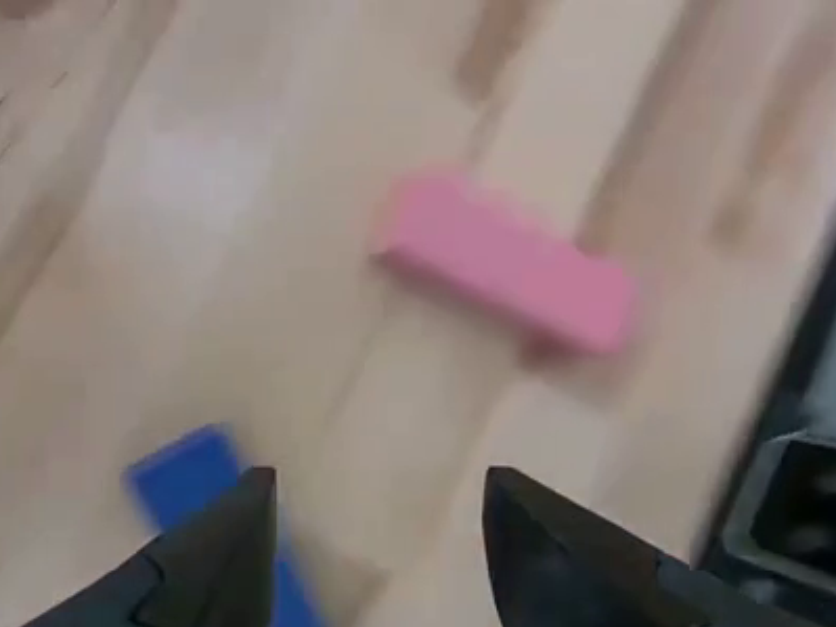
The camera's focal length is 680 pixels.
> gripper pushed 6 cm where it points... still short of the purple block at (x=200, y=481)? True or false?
False.
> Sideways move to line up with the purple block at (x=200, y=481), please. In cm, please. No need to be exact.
Left 4 cm.
